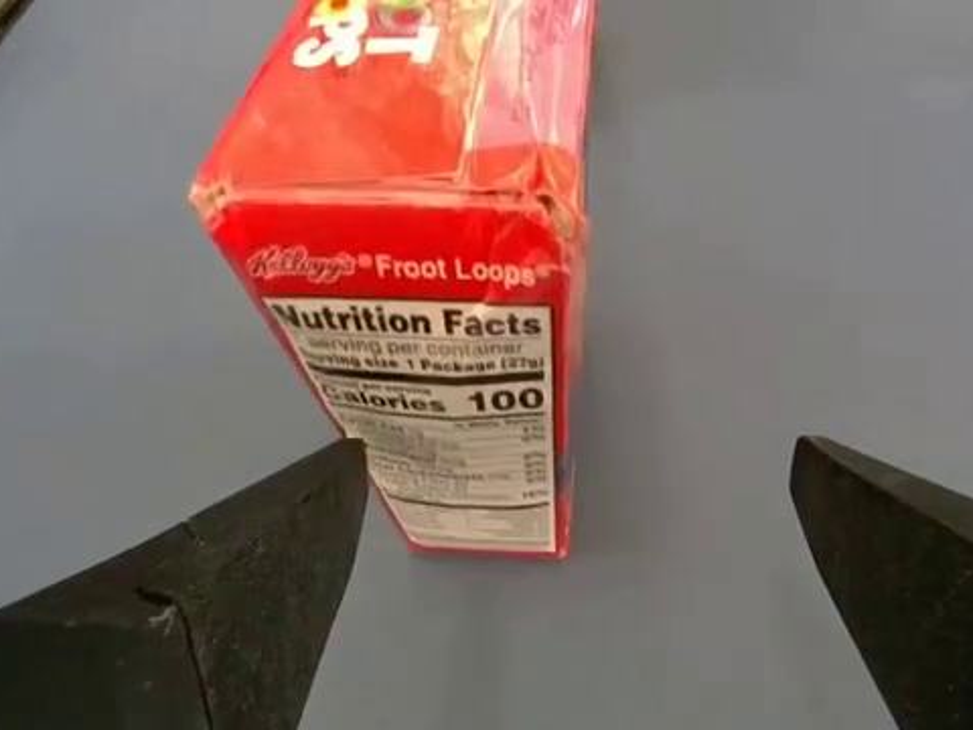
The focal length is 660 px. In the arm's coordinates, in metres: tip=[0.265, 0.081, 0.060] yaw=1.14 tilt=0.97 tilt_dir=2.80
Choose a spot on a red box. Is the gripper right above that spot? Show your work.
Red box: pixel (426, 264)
Where the gripper would land: (604, 595)
Offset right in the image ≈ -0.016 m
Offset up in the image ≈ 0.007 m
Image right, in the arm's axes = (cos(yaw), sin(yaw)) = (cos(1.14), sin(1.14)) = (0.418, 0.909)
Image up, in the arm's axes = (-sin(yaw), cos(yaw)) = (-0.909, 0.418)
Move = offset right × image right + offset up × image up = -0.016 × (0.418, 0.909) + 0.007 × (-0.909, 0.418) = (-0.013, -0.012) m
Target = tip + move = (0.265, 0.081) + (-0.013, -0.012) = (0.252, 0.069) m
Length of the move = √((-0.013)² + (-0.012)²) = 0.018 m
Lined up (within 0.02 m)? 0.018 < 0.02, so yes
